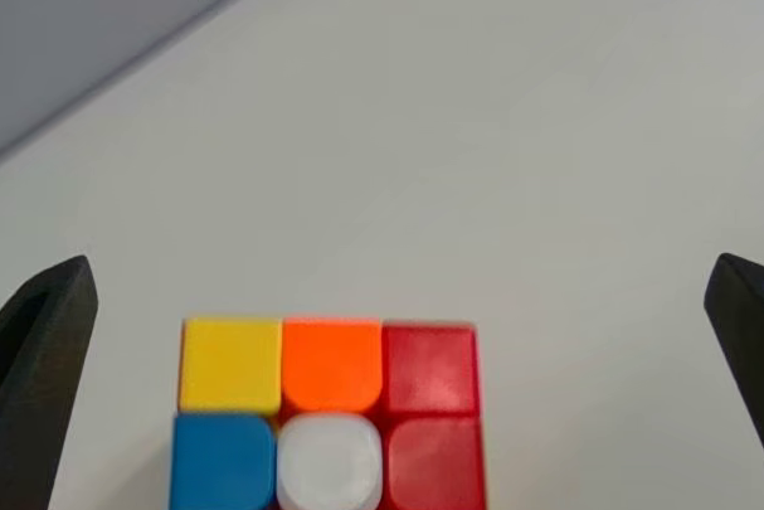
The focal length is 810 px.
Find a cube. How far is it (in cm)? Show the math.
Position in the image: (325, 476)
Opposite edges: (171, 477), (486, 477)
Size in pixels = 486 − 171 = 315 px
Physical size ≈ 5.7 cm
Depth = focal length × physical size ÷ size in pixels = 810 × 5.7 ÷ 315 = 14.7 cm
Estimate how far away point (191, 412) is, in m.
0.151
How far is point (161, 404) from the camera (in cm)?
20.9
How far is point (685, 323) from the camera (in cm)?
22.9
